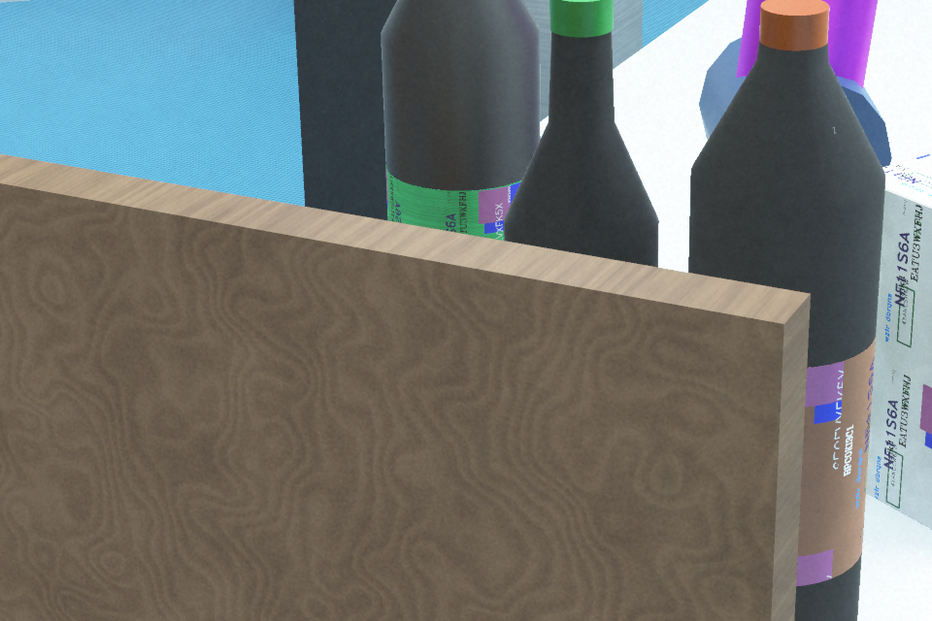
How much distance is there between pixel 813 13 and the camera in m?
0.94

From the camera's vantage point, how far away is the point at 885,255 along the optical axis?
1.12 meters

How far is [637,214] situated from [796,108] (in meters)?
0.12

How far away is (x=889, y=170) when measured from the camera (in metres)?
1.13

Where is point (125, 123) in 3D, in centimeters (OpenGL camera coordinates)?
(-60.8, 33.4, -384.3)

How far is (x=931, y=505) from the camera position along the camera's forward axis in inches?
44.75

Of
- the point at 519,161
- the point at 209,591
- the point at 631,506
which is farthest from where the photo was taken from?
the point at 519,161

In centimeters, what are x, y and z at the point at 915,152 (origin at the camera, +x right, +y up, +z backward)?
(34.9, 12.2, -166.6)

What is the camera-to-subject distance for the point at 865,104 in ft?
4.03

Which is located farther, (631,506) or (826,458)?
(826,458)

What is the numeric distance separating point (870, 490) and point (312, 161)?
1549 millimetres

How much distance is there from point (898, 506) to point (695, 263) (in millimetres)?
251

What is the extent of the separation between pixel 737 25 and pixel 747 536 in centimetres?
147.9

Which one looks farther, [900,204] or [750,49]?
[750,49]

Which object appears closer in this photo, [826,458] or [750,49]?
[826,458]

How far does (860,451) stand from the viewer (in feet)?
3.31

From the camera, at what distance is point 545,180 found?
102.8 cm

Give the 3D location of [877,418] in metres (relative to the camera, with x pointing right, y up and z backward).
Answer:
(0.221, -0.058, -1.156)

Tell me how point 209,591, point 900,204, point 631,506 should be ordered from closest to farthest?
point 631,506
point 209,591
point 900,204

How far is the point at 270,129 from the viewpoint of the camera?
379.9 cm

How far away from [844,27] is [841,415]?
1.054ft

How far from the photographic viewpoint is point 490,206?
1.19 metres

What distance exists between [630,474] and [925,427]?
1.970 ft
